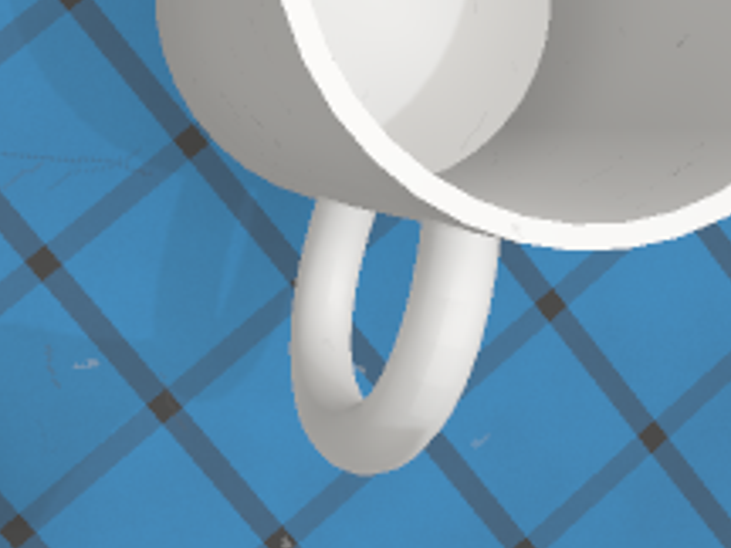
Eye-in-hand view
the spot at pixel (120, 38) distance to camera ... 0.250 m
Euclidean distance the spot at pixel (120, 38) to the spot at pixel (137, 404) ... 0.065 m
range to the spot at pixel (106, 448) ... 0.257 m
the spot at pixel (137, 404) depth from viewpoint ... 0.258 m
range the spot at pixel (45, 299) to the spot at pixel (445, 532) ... 0.086 m
